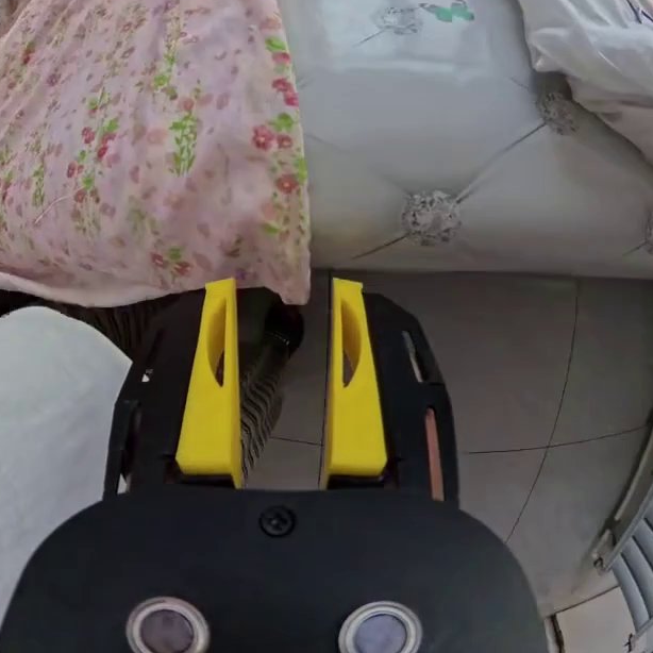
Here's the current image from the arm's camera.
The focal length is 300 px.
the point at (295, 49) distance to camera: 162 mm
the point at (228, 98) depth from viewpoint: 169 mm
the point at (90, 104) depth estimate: 185 mm
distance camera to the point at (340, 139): 171 mm
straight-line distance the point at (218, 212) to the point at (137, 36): 240 mm
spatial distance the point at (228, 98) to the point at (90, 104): 177 mm
